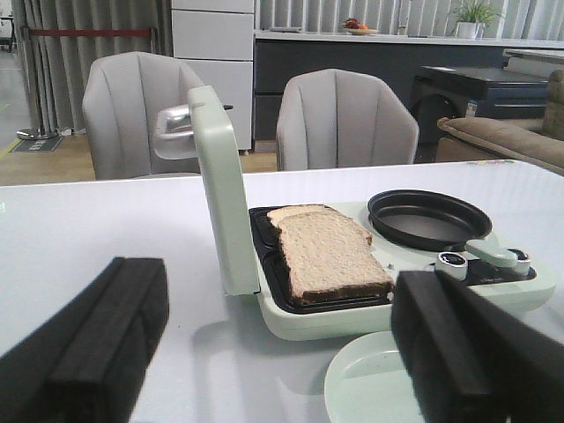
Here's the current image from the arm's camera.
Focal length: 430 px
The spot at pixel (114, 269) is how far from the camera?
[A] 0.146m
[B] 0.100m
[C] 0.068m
B
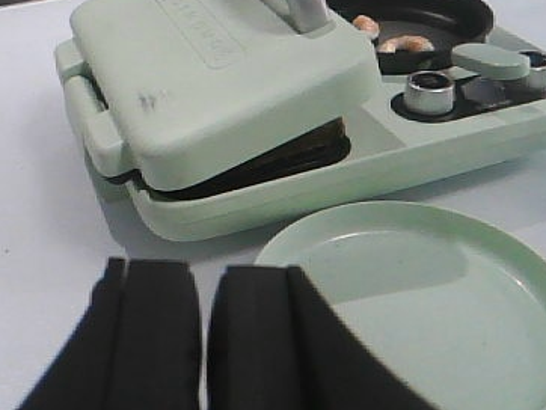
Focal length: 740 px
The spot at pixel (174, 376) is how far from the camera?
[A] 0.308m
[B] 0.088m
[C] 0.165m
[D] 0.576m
B
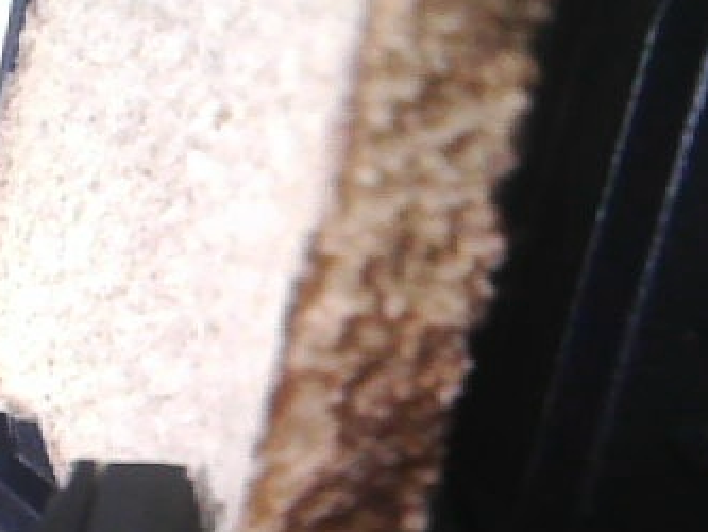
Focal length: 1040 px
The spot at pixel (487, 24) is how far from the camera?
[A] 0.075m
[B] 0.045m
A
